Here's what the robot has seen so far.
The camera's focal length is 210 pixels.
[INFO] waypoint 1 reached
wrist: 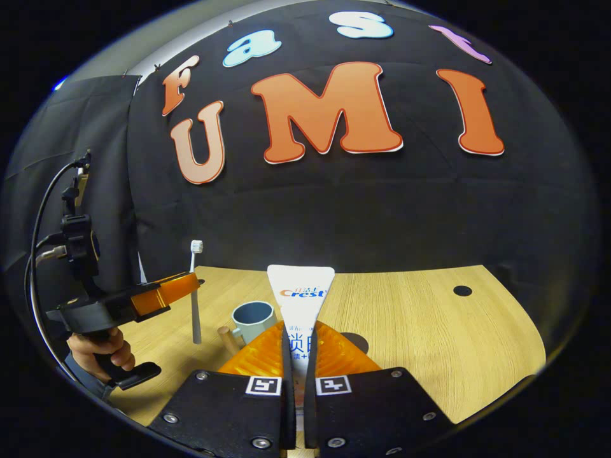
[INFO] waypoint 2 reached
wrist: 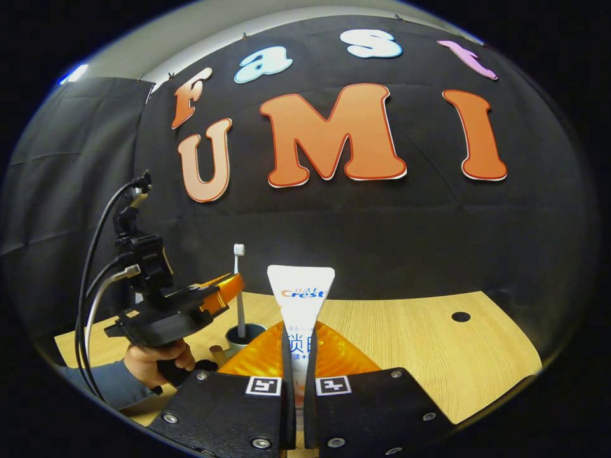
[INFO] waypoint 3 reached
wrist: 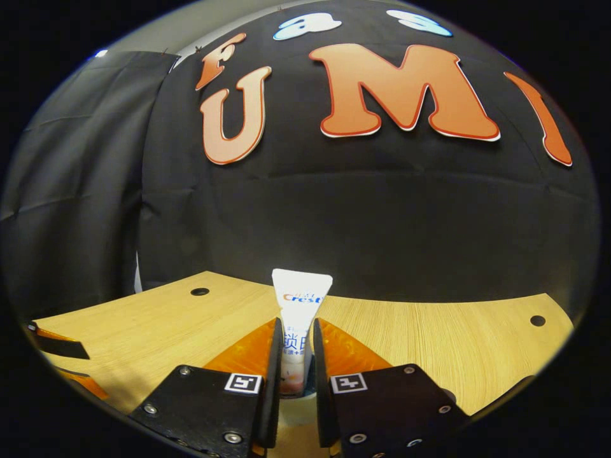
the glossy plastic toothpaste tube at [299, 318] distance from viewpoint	13 cm
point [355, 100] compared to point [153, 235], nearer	Point [355, 100]
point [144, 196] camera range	59 cm
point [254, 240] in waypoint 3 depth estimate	53 cm
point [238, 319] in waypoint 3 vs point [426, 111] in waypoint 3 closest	Point [426, 111] in waypoint 3
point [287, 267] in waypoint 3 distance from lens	51 cm
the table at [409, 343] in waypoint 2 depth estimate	33 cm
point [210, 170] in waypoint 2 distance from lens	63 cm
